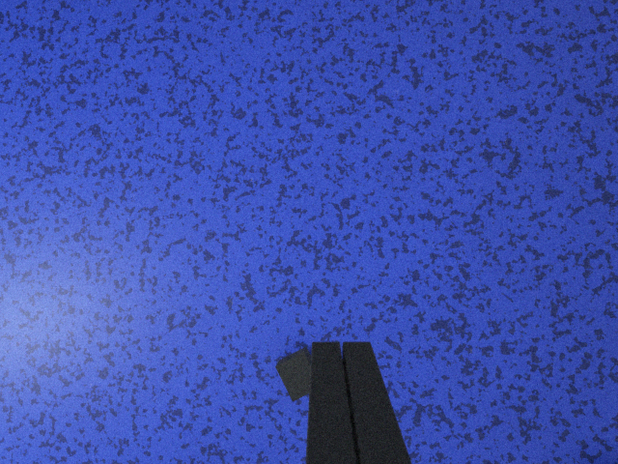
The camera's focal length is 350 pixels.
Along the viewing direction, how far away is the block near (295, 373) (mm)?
396

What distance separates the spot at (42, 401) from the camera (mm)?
452

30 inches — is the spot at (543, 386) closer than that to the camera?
yes

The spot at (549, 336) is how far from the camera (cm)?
39.7

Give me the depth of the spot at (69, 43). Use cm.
48.6

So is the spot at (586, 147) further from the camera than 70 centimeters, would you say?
no

